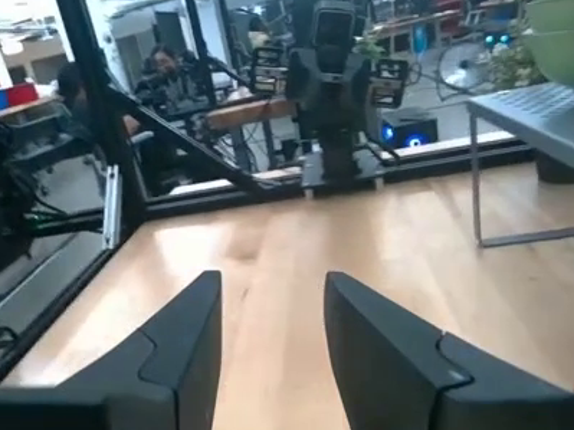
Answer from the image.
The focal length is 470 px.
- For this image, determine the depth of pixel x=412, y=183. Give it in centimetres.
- 62.7 centimetres
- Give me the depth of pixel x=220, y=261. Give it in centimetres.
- 51.4 centimetres
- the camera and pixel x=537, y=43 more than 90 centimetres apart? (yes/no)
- No
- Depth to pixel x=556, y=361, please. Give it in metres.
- 0.312 metres
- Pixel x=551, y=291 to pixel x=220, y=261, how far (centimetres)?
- 30.6 centimetres
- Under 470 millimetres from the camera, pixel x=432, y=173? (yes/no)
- No
